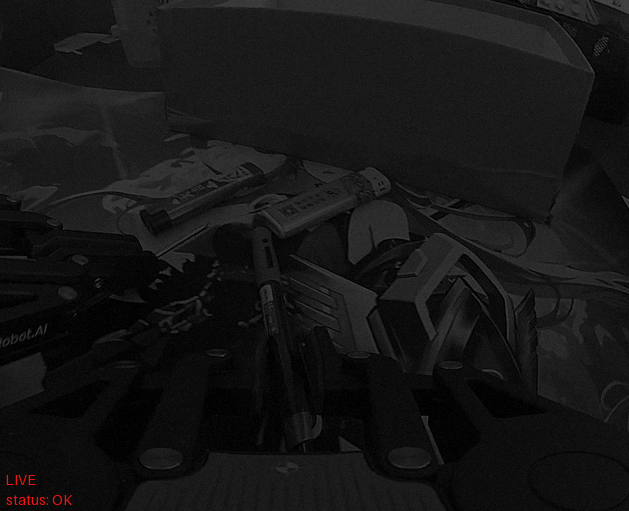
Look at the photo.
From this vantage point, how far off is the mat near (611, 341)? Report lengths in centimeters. 18.0 centimeters
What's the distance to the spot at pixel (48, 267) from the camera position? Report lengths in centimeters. 13.2 centimeters
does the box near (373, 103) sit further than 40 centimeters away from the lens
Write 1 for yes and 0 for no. 0
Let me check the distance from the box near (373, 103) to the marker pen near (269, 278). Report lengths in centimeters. 12.6 centimeters
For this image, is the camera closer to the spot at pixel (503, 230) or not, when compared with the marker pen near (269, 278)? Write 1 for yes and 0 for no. 0
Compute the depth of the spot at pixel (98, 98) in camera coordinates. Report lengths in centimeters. 37.6 centimeters
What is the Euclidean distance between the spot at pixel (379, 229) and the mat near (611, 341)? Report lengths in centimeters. 14.8 centimeters
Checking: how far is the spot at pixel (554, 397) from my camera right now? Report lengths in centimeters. 16.0 centimeters
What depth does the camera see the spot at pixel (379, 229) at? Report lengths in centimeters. 23.9 centimeters
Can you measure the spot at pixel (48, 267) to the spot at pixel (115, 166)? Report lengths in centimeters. 17.3 centimeters
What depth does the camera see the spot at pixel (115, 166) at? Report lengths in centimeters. 28.2 centimeters
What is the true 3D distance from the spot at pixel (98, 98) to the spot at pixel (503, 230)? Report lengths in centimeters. 39.5 centimeters
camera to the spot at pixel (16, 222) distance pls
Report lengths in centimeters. 15.0 centimeters
